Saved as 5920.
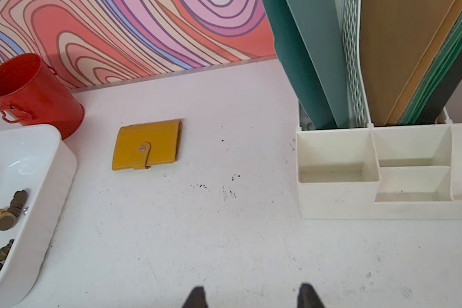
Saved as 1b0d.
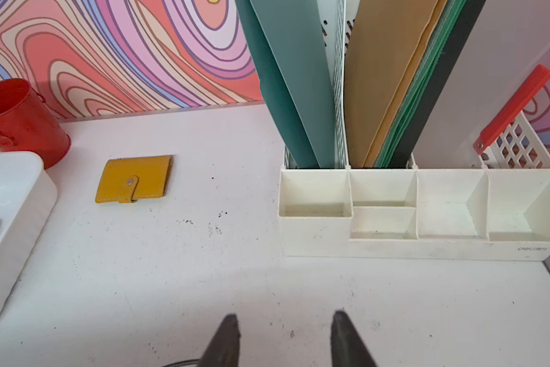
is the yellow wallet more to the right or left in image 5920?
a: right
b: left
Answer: b
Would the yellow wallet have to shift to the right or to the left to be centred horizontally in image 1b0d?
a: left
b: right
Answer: b
